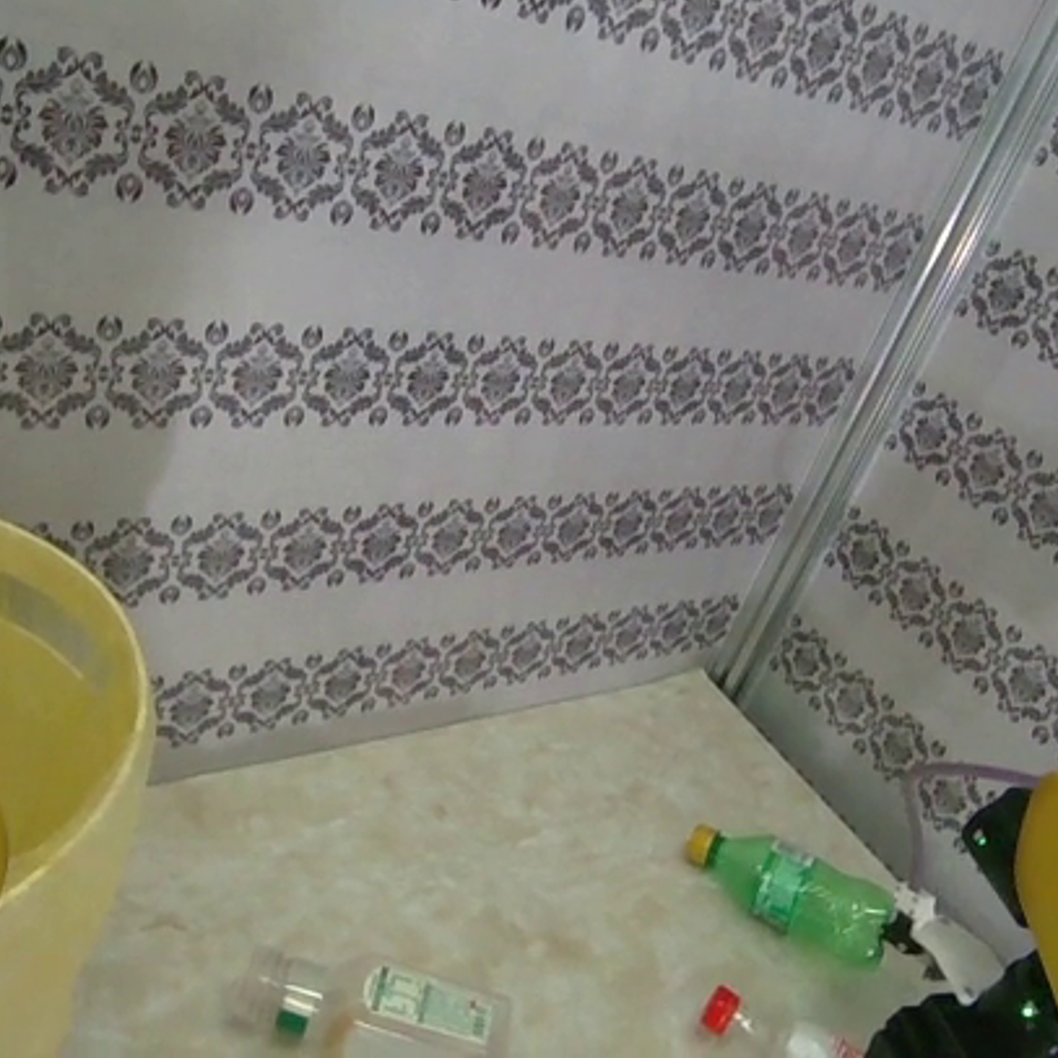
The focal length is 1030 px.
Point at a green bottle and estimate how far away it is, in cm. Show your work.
Pixel: (799, 895)
Opposite edges: (773, 926), (804, 857)
Apparent size = √((804 - 773)² + (926 - 857)²) = 76 px
Physical size ≈ 5.7 cm
Distance = focal length · physical size / apparent size = 1030 · 5.7 / 76 = 77.2 cm
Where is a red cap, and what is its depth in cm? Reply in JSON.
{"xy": [723, 1004], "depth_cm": 68.5}
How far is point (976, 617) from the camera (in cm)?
87.1
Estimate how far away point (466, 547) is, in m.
0.792
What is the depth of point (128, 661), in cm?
44.3
